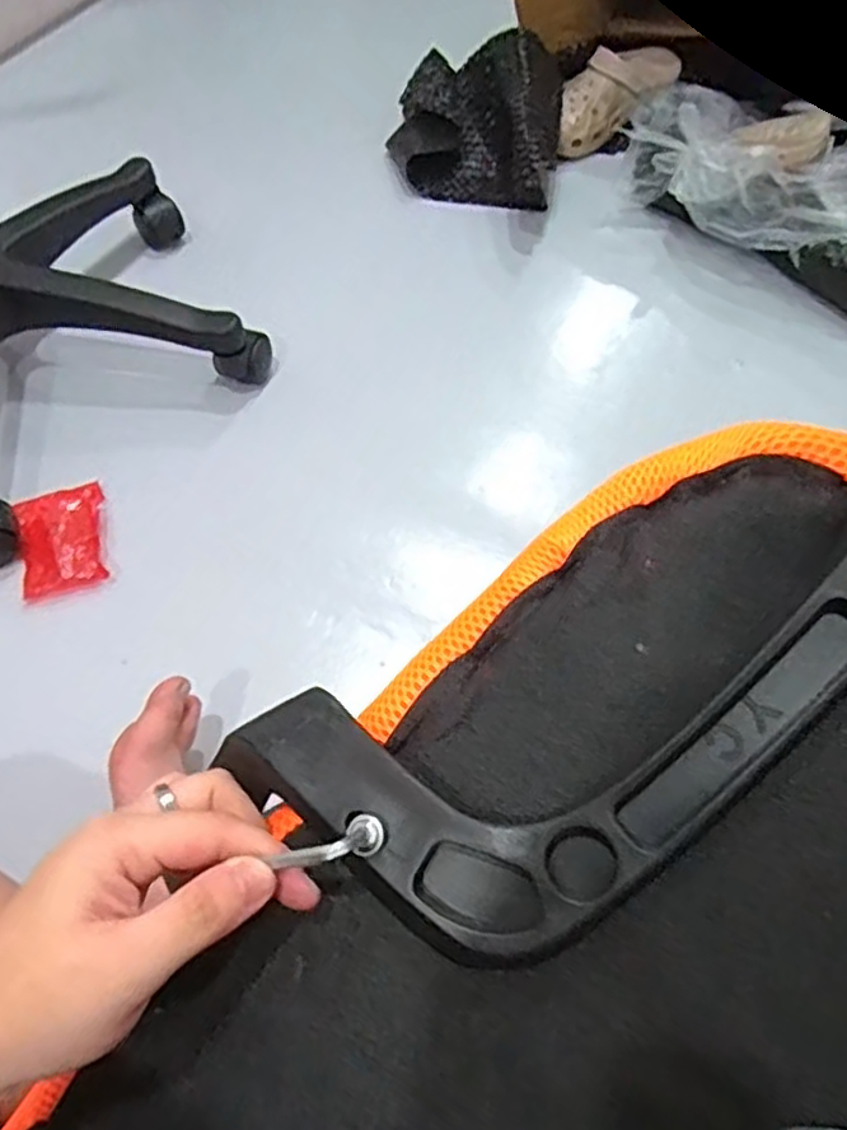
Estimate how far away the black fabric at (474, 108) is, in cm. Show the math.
Endpoints: (511, 28), (511, 210)
Real span ≈ 23.3 cm
Span in pixels = 210 - 28 = 182 px
Focal length ≈ 790 px
Depth = focal length · real span / span in pixels = 790 · 23.3 / 182 = 101.1 cm
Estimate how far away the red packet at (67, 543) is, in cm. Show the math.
Endpoints: (57, 491), (69, 595)
Real span ≈ 9.1 cm
Span in pixels = √((69 - 57)² + (595 - 491)²) = 105 px
Depth = focal length · real span / span in pixels = 790 · 9.1 / 105 = 68.5 cm
